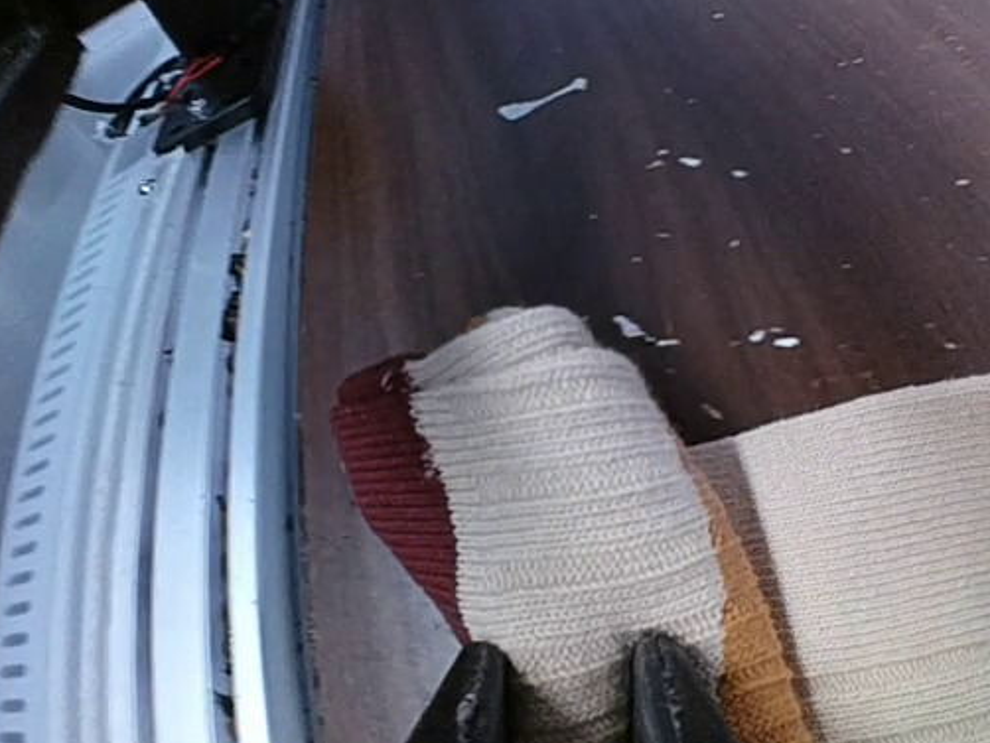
| jaw alignment to the sock located at (x=517, y=462) (inches; count right and up as positive) | [-0.3, 1.1] |
| remaining fingertip advance to the sock located at (x=517, y=462) (inches) | 0.7 |
